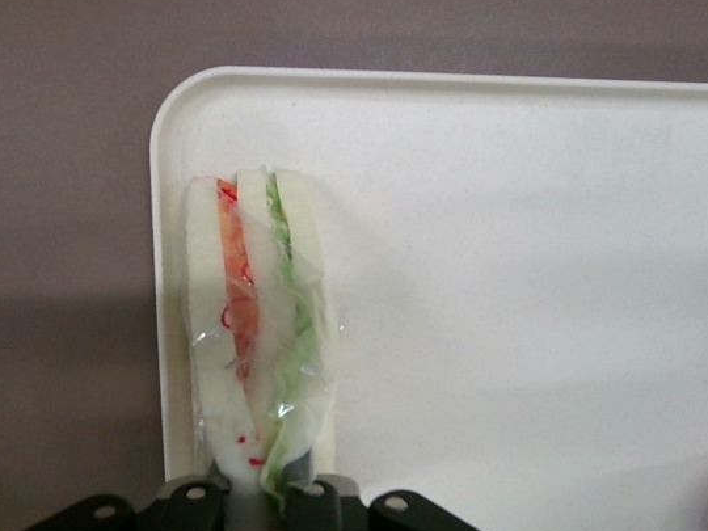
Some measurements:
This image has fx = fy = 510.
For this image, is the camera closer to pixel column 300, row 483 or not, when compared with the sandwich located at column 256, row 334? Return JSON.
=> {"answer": true}
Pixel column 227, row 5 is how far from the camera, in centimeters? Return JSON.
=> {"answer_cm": 21.5}
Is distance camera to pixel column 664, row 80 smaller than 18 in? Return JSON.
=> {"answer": true}
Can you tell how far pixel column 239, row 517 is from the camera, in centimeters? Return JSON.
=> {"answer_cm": 12.3}
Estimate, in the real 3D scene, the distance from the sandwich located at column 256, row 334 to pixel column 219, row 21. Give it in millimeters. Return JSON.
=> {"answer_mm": 145}
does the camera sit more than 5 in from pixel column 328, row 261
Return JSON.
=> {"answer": true}
